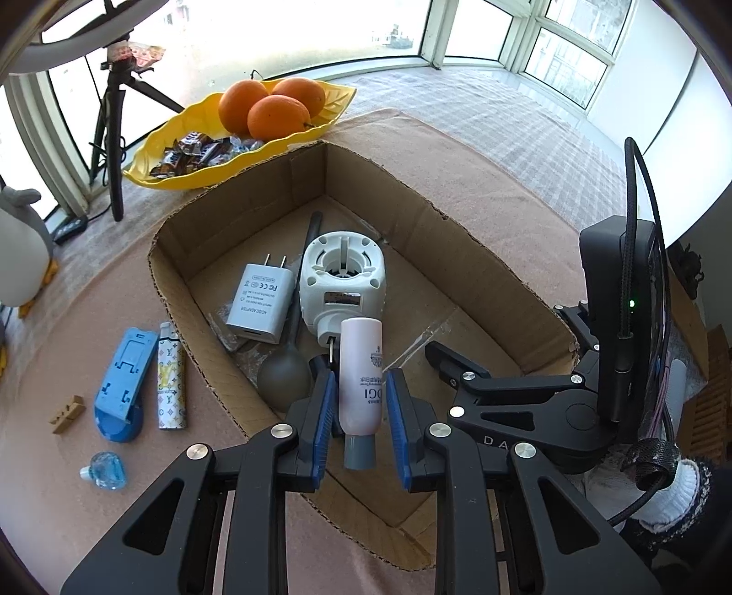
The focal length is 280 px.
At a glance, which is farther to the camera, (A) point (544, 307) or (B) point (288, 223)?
(B) point (288, 223)

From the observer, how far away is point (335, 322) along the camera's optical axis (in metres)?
0.159

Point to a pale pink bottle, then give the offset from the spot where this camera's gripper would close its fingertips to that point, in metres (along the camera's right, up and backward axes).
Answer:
(362, 375), offset (0.001, 0.004, 0.014)

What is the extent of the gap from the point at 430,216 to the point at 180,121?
0.350m

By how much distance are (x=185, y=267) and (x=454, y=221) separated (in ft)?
0.670

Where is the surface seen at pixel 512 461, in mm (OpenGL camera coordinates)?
(43, -44, -62)

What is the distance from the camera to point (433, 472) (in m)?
0.066

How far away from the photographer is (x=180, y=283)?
181mm

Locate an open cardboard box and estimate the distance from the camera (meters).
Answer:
(458, 256), 0.188 meters

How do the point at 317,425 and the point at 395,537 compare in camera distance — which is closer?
the point at 317,425

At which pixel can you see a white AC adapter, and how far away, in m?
(261,302), 0.169 m

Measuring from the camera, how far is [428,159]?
30.9cm

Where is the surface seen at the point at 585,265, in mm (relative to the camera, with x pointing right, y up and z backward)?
(81, 14, -77)

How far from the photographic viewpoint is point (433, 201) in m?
0.272

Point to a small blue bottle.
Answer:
[105,472]

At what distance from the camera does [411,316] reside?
0.206 metres

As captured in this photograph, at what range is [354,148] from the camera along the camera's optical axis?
30.4cm

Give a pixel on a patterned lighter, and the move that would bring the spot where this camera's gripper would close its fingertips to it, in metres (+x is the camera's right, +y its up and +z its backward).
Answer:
(172,375), offset (-0.132, -0.016, -0.031)

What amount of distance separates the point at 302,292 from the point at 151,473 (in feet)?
0.581

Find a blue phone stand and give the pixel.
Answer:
[121,385]

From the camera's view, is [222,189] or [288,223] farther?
[288,223]

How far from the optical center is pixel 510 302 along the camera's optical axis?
17.4 cm

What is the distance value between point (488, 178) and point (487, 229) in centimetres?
10.2
